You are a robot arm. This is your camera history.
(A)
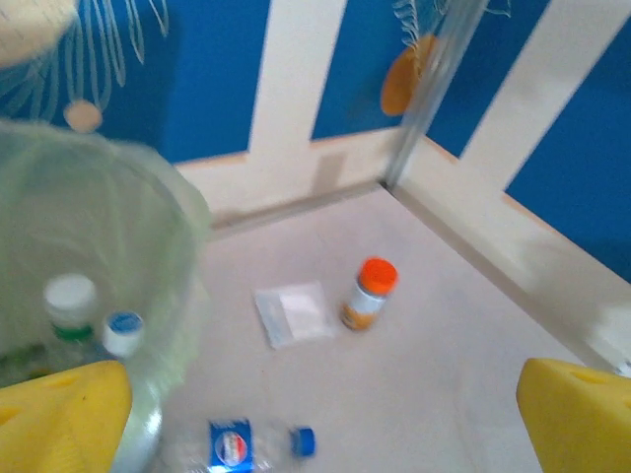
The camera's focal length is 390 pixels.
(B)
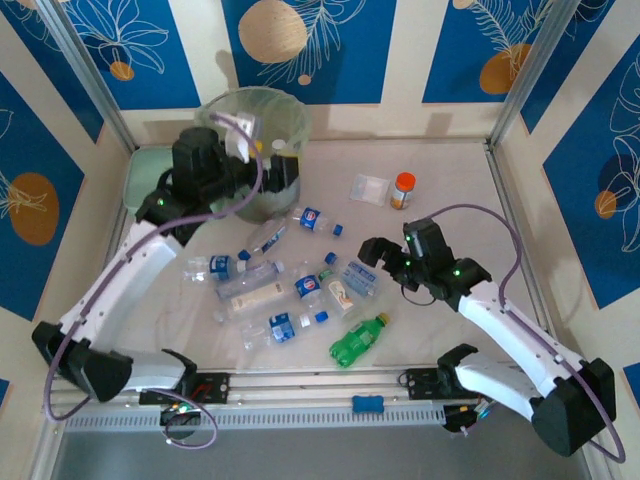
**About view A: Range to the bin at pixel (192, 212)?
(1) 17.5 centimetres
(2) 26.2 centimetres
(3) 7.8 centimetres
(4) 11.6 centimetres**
(2)

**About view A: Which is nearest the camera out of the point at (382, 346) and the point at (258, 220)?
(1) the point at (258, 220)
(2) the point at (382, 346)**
(2)

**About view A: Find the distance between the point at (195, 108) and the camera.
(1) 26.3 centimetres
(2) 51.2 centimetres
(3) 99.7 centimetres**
(2)

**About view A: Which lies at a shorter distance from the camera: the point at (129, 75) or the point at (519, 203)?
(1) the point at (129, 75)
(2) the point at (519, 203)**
(1)

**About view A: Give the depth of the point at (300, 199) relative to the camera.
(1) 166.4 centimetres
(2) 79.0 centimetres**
(2)

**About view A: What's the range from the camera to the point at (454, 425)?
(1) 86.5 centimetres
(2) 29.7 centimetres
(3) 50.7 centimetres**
(3)

